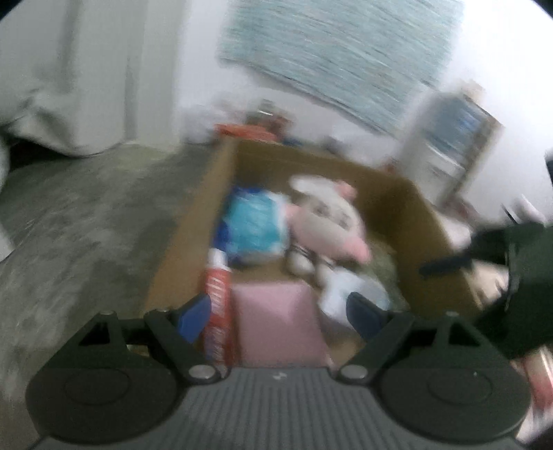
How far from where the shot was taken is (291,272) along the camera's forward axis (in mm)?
330

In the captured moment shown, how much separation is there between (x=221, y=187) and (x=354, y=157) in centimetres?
147.2

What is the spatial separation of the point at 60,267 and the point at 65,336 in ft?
0.842

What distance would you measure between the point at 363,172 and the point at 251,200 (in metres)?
0.174

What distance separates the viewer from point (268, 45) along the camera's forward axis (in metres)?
1.289

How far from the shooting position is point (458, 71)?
1.149 metres

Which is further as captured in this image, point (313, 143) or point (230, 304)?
point (313, 143)

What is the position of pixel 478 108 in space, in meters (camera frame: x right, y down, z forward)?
(1.352, -0.866, 1.183)

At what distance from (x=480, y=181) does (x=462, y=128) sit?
2.047 feet

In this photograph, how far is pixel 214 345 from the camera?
0.224 meters

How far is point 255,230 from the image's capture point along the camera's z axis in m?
0.305

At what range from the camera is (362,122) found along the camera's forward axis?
1584 mm

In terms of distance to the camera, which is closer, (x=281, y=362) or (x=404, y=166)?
(x=281, y=362)

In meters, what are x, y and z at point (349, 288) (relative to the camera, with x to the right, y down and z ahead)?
(0.073, 0.052, 0.254)

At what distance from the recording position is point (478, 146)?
4.293ft

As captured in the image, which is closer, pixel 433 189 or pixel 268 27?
pixel 268 27

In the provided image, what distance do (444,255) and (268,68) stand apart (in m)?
1.598

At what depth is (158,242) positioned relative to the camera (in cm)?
83.1

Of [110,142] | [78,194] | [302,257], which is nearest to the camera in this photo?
[302,257]

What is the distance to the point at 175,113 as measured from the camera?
3.745 feet

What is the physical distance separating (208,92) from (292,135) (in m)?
0.654

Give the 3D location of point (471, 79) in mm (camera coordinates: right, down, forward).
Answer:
(1334, -1084, 1146)

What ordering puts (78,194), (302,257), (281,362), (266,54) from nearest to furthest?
(281,362) < (302,257) < (78,194) < (266,54)
